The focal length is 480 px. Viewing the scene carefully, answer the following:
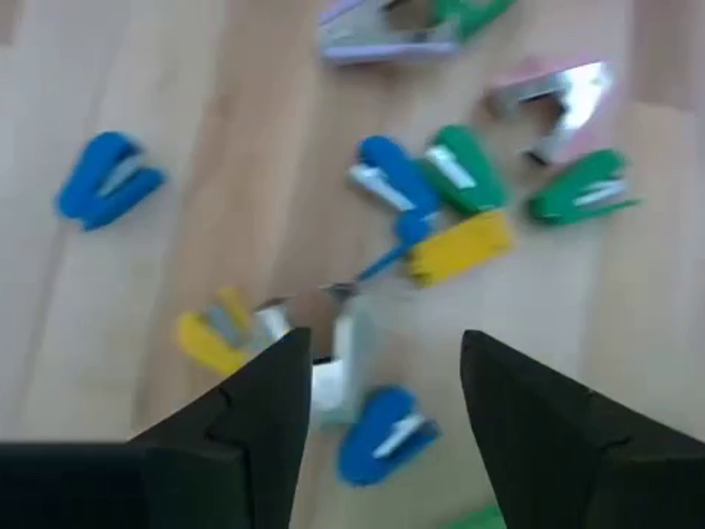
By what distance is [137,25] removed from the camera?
0.205m

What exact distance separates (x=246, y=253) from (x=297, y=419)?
0.387 feet

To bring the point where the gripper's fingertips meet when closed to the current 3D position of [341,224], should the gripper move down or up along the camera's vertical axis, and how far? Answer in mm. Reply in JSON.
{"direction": "up", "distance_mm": 36}

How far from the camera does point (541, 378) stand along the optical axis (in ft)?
0.258

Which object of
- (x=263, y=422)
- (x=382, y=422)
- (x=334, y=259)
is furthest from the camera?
(x=334, y=259)

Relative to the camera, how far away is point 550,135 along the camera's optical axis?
0.188 m

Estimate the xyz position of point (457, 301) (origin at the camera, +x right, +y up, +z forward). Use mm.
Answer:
(43, -15, 197)

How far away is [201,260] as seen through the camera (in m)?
0.195

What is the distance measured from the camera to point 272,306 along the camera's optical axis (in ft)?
0.570

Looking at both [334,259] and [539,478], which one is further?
[334,259]

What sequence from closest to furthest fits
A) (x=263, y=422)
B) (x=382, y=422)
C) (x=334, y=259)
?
1. (x=263, y=422)
2. (x=382, y=422)
3. (x=334, y=259)

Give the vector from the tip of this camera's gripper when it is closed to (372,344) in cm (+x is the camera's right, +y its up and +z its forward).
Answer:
(0.0, -1.4, 8.5)

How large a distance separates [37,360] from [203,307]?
0.230 feet

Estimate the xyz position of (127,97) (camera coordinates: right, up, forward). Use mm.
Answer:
(-97, 71, 202)

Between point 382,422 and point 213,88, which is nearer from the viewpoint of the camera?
point 382,422

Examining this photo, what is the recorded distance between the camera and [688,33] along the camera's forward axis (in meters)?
0.213

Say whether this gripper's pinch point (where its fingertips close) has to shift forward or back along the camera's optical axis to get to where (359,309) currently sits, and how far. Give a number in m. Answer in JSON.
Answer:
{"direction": "forward", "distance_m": 0.082}

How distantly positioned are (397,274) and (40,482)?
16.9cm

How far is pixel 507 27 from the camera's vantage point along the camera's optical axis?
210 mm

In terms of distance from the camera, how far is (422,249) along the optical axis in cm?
18.4

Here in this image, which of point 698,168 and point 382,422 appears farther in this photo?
point 698,168

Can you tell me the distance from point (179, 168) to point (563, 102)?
160 mm

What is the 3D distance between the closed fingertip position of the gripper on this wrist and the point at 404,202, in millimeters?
90

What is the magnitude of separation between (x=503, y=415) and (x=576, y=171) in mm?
138

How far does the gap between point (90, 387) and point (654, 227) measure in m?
0.243

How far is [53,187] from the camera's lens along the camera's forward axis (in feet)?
0.645

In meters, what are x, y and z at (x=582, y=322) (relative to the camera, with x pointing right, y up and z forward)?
(0.095, -0.024, 0.198)
